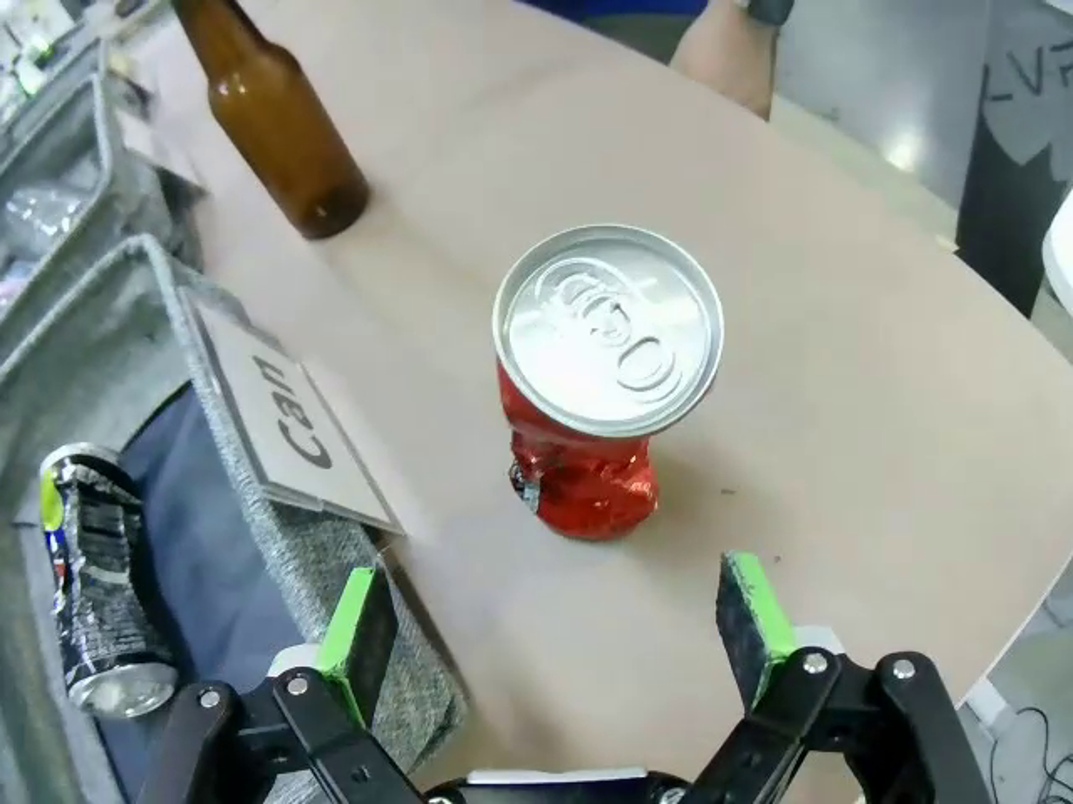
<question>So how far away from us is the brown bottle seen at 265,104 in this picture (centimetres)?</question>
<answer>The camera is 26.0 centimetres from the brown bottle seen at 265,104.</answer>
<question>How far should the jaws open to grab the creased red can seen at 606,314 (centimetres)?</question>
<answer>Just about 4.6 centimetres.</answer>
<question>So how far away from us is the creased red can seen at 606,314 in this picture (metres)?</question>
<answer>About 0.134 metres.</answer>
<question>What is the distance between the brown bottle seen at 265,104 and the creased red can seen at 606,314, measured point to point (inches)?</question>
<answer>9.5 inches or so.</answer>
